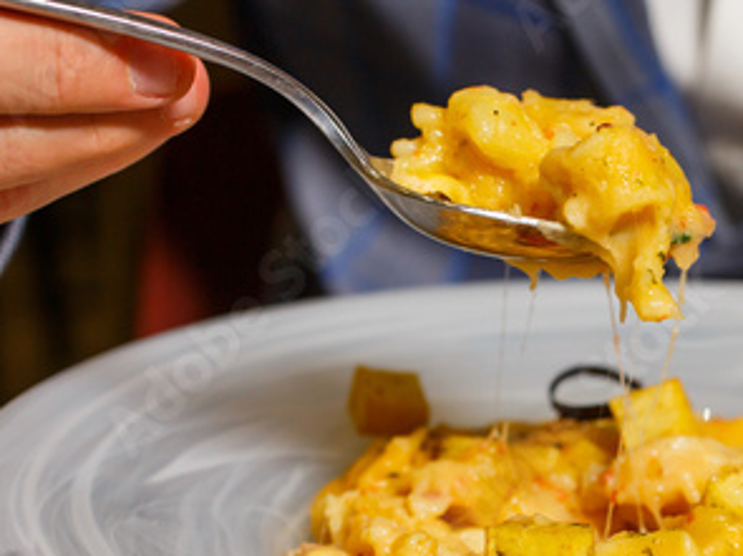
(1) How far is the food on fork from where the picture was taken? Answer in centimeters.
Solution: It's 41.7 centimeters away.
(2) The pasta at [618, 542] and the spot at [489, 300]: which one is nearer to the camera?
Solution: The pasta at [618, 542] is nearer the lens.
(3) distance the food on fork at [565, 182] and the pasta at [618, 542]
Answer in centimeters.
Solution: Straight line: 7.8 centimeters.
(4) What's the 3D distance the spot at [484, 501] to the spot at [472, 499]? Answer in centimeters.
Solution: approx 0.3 centimeters
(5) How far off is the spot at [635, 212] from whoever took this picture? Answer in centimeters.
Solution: Depth: 41.6 centimeters.
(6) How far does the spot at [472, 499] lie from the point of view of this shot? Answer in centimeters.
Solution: Close to 46.0 centimeters.
